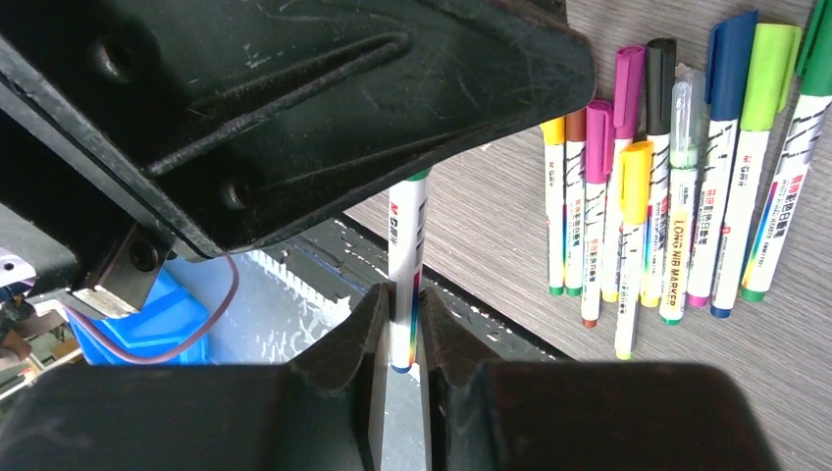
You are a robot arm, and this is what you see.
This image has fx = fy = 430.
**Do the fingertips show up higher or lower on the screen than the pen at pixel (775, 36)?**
Lower

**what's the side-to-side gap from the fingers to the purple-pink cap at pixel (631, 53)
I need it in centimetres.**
10.3 cm right

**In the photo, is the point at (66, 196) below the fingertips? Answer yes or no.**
No

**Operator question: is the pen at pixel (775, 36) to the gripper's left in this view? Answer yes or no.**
No

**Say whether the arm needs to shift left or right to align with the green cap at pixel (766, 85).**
Right

